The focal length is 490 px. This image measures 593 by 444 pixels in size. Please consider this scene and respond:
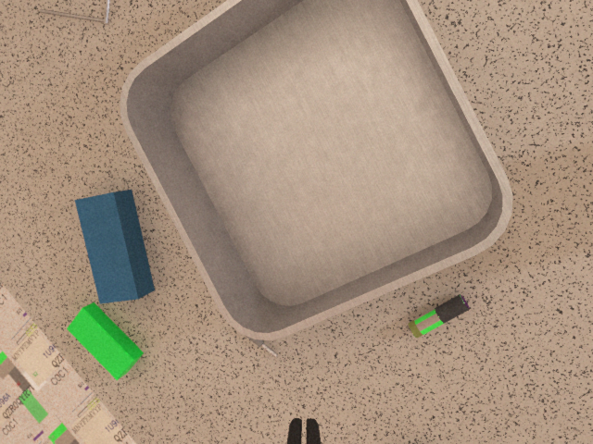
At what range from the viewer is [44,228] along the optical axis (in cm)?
51.3

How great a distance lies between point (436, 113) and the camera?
38.7 centimetres

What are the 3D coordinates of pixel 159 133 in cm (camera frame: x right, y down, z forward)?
(-11.7, -7.6, 42.3)

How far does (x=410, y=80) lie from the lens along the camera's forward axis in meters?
0.39

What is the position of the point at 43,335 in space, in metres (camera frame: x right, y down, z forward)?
(-0.728, 0.326, 1.414)

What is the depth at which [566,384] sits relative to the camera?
396 millimetres

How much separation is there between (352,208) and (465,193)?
3.60 inches

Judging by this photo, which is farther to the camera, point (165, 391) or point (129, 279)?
point (165, 391)

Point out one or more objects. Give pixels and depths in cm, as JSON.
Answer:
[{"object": "battery", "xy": [438, 315], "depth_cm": 40.1}, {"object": "bin", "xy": [313, 155], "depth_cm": 41.9}, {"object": "block", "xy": [115, 246], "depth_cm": 45.8}, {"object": "hex key", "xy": [80, 16], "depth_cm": 45.9}]

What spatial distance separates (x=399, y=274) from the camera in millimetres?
361

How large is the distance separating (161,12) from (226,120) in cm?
11.4

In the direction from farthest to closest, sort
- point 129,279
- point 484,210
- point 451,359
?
point 129,279
point 451,359
point 484,210

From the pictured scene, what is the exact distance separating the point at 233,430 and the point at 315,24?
38.7cm

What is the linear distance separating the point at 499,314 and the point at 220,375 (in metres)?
0.27

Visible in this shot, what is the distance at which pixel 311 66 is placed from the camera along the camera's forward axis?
40.8cm

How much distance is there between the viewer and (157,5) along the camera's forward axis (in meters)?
0.44

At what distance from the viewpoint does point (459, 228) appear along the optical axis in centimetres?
39.6

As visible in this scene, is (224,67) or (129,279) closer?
(224,67)
